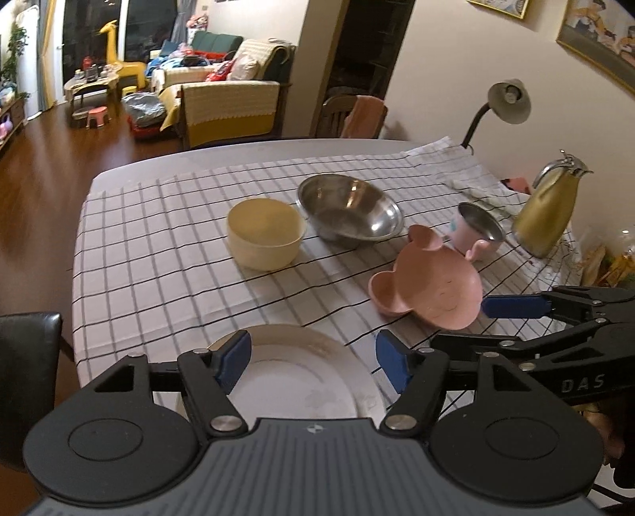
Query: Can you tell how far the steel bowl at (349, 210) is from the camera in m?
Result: 0.559 m from the camera.
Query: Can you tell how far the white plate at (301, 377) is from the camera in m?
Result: 0.306 m from the camera.
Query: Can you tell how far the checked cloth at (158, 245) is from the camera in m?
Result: 0.408 m from the camera.
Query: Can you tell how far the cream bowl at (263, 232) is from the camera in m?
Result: 0.461 m from the camera.
